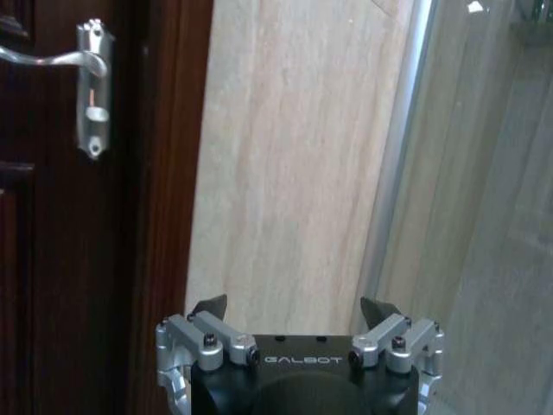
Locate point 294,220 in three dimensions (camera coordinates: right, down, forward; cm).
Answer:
(2.8, 1.5, 57.9)

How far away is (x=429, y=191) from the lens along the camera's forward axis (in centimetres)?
74.9

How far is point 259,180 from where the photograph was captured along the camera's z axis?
511 mm

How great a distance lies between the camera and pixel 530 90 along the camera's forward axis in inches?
46.39

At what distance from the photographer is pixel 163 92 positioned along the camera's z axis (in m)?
0.381

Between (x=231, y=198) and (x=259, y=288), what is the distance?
0.518ft

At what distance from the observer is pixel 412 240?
74.1 centimetres

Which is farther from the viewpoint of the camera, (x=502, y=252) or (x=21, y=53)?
(x=502, y=252)

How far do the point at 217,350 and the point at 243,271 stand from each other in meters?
0.404

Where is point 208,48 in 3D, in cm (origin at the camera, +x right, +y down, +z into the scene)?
(-10.2, -17.2, 39.6)

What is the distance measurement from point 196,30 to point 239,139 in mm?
139

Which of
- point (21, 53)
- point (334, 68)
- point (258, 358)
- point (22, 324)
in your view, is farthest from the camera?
point (334, 68)

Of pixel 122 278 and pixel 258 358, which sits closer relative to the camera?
pixel 258 358

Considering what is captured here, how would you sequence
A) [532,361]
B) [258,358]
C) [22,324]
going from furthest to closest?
[532,361]
[22,324]
[258,358]

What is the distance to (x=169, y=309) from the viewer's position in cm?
44.0

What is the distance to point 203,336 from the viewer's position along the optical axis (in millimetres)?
140

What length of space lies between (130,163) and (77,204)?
10.1 cm

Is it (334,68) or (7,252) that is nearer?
(7,252)

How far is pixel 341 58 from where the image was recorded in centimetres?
57.3

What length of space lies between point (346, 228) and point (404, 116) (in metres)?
0.256

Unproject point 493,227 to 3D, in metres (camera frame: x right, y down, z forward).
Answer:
(0.950, 0.057, 1.245)

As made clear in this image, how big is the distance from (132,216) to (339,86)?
43.1 centimetres

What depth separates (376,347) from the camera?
13.0 centimetres
